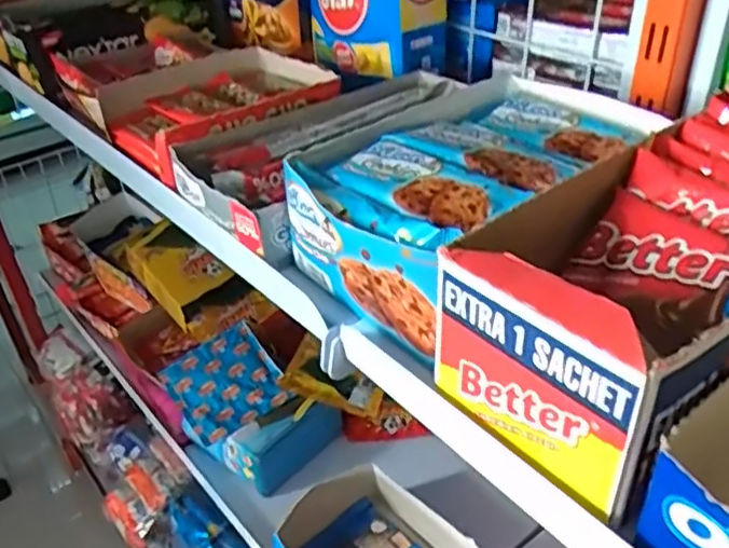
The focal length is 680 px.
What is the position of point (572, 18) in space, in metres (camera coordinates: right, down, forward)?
(0.163, -0.200, 0.536)

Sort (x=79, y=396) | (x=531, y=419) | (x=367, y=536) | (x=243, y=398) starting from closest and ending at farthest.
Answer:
(x=531, y=419) → (x=367, y=536) → (x=243, y=398) → (x=79, y=396)

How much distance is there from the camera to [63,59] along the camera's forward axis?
2.129ft

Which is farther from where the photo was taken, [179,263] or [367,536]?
[179,263]

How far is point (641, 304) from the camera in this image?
31.8 centimetres

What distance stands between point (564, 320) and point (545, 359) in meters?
0.02

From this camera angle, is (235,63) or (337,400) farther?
(337,400)

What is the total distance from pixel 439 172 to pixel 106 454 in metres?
0.99

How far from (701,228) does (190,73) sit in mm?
428

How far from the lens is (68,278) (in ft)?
3.55

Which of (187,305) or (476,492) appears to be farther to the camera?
(187,305)

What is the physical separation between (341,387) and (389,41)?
1.287ft

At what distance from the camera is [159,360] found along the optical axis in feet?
2.89

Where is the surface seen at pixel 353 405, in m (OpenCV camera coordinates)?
(-0.013, 0.148, 0.775)

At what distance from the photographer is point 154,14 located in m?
0.69

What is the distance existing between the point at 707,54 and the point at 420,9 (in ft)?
0.74

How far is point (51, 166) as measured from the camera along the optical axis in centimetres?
147.0

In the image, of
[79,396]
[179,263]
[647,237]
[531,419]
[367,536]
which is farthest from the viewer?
[79,396]

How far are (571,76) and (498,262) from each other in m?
0.35

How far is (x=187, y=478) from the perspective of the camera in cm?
97.9

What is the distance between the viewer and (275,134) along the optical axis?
1.681ft

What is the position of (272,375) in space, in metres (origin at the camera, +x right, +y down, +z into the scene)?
(-0.108, 0.120, 0.804)

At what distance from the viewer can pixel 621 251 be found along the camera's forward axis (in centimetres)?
33.0
